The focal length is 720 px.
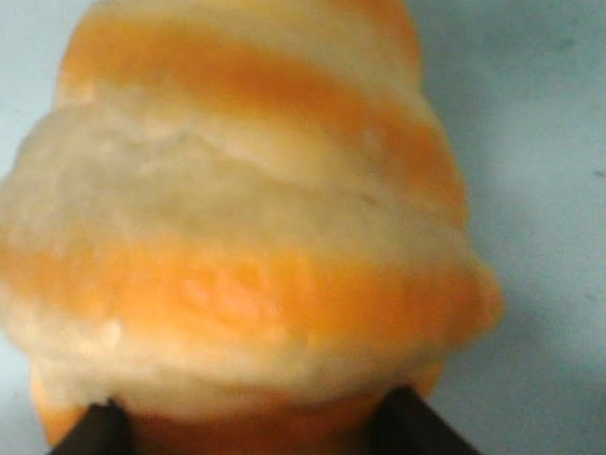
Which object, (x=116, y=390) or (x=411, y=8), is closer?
(x=116, y=390)

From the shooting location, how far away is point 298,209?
9.6cm

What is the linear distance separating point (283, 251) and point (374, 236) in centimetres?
1.4

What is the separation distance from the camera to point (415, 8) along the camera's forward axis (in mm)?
154

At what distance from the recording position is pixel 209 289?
0.089 meters

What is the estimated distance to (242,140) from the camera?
3.87 inches

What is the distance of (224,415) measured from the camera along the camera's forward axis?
9.5cm

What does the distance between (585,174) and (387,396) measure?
68 mm

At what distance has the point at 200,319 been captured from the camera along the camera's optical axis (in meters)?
0.089

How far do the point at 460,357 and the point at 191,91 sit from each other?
3.00 inches

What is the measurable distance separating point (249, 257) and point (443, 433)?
35 millimetres

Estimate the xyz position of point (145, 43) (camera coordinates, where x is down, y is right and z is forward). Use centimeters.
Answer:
(-2.6, -2.3, 10.4)

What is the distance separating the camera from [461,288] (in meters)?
0.110

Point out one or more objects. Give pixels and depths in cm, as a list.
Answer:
- bread (233, 254): 9.1 cm

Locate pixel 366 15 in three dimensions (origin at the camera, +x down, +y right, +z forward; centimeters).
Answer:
(-3.4, 1.0, 11.8)

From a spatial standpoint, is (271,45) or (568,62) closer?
(271,45)

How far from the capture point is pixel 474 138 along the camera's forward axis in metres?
0.151
